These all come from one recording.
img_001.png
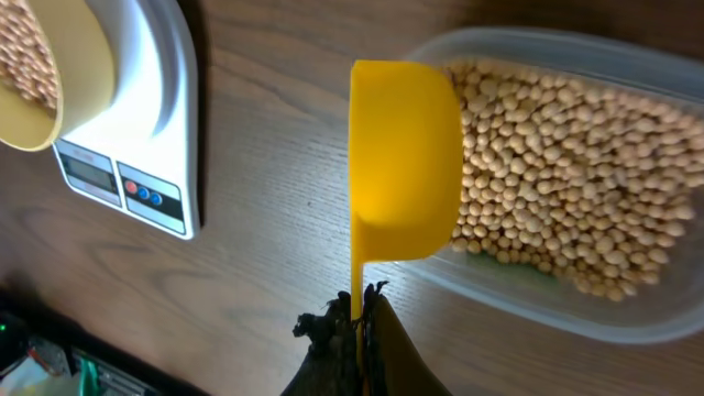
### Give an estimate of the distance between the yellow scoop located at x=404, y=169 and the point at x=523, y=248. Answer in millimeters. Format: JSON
{"answer_mm": 124}

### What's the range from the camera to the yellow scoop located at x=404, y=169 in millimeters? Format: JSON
{"answer_mm": 95}

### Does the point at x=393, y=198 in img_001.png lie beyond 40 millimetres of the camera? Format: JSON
{"answer": true}

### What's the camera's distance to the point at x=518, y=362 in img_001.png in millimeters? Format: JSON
{"answer_mm": 272}

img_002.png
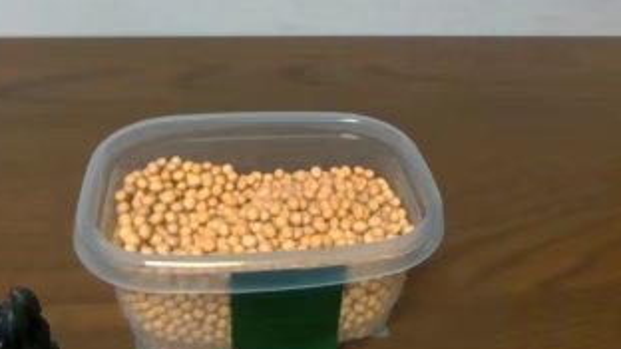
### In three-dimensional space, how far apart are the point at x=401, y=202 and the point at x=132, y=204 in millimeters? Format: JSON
{"answer_mm": 123}

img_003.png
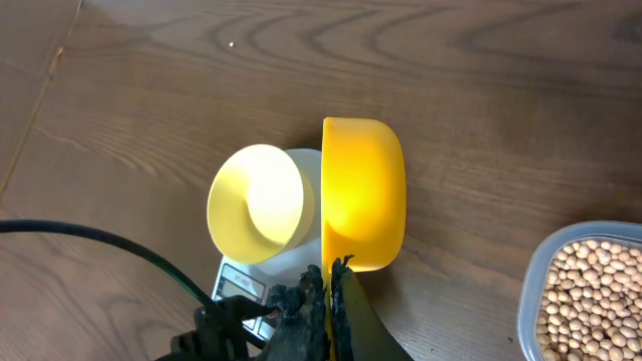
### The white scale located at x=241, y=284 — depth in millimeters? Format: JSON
{"answer_mm": 379}

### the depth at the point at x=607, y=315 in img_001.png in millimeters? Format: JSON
{"answer_mm": 164}

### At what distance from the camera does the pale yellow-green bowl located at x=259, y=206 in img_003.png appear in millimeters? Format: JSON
{"answer_mm": 361}

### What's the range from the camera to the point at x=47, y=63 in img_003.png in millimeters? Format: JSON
{"answer_mm": 772}

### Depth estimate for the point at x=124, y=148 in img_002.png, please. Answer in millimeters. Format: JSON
{"answer_mm": 319}

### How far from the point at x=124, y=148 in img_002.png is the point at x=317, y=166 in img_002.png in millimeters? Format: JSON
{"answer_mm": 97}

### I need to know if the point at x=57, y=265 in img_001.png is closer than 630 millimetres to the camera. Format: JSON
{"answer": true}

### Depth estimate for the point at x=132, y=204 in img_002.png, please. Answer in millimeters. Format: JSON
{"answer_mm": 302}

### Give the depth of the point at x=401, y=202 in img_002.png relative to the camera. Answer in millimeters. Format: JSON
{"answer_mm": 304}

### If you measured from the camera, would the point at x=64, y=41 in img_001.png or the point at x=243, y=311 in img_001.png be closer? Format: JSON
{"answer": "point at x=64, y=41 in img_001.png"}

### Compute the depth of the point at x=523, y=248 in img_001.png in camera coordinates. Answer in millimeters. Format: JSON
{"answer_mm": 187}

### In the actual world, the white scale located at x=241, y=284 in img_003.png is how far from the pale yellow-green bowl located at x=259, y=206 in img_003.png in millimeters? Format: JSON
{"answer_mm": 98}

